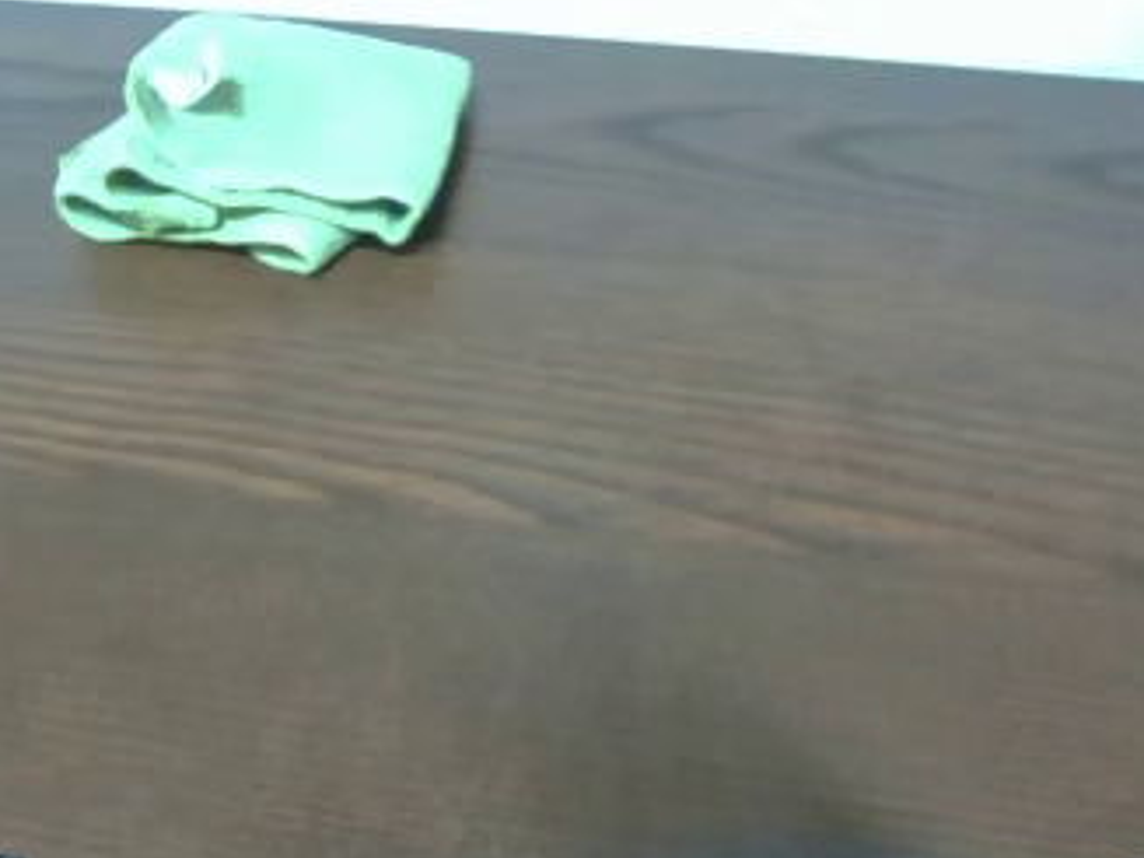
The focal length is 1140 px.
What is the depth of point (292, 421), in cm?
35.4
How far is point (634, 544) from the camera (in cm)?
32.1
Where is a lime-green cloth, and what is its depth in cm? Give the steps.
Location: (278, 145)
Edges: (120, 119), (441, 171)
Size in the image = sqrt((441 - 120)^2 + (171 - 119)^2) = 325 px
Physical size: about 11.9 cm
Depth = focal length * physical size / size in the image = 1140 * 11.9 / 325 = 41.7 cm
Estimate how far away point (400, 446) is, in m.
0.35
